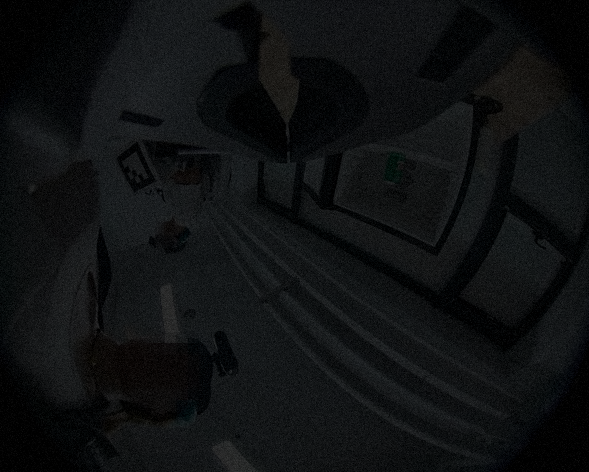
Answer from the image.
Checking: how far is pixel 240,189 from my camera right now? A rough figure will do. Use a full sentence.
The camera is separated from pixel 240,189 by 2.1 m.
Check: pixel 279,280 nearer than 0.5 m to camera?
No
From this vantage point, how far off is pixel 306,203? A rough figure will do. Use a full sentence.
In camera coordinates, pixel 306,203 has a depth of 1.6 m.
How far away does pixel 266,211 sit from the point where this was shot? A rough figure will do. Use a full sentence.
Relative to the camera, pixel 266,211 sits at a depth of 2.0 m.
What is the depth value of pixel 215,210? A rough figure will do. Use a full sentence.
Pixel 215,210 sits 2.4 m from the camera.
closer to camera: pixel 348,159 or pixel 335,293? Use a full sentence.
Looking at pixel 348,159 and pixel 335,293, the camera sits closer to pixel 348,159.
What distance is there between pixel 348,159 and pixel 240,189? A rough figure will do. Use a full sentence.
The real-world distance between pixel 348,159 and pixel 240,189 is approximately 2.0 m.
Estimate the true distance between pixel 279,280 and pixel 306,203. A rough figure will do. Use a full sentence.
distance from pixel 279,280 to pixel 306,203 is roughly 0.9 m
